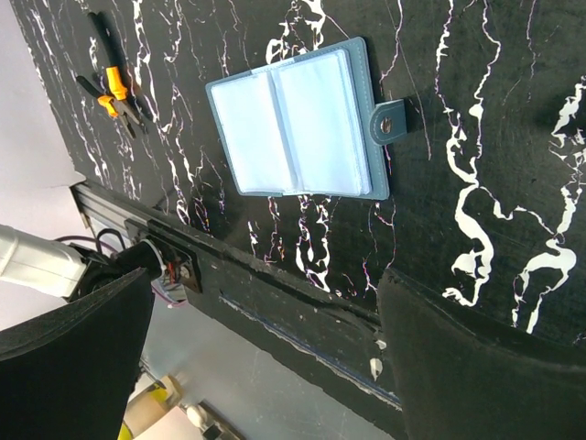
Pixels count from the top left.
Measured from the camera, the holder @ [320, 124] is 0.28 m away.
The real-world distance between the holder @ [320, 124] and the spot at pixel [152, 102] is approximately 0.25 m.
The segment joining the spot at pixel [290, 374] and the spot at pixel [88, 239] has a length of 0.57 m.
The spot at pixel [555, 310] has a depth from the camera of 0.23 m.
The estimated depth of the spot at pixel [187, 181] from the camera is 0.46 m.
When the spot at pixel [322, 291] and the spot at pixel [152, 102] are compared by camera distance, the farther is the spot at pixel [152, 102].
